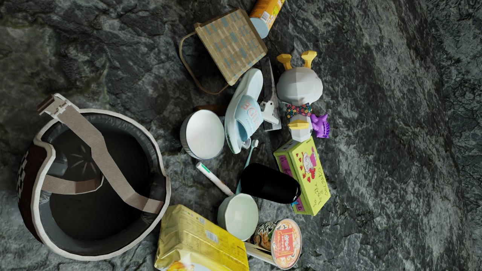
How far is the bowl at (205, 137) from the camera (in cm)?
81.9
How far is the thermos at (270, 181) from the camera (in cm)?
96.5
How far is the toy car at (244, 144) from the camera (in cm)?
93.8
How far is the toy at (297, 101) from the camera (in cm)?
104.4
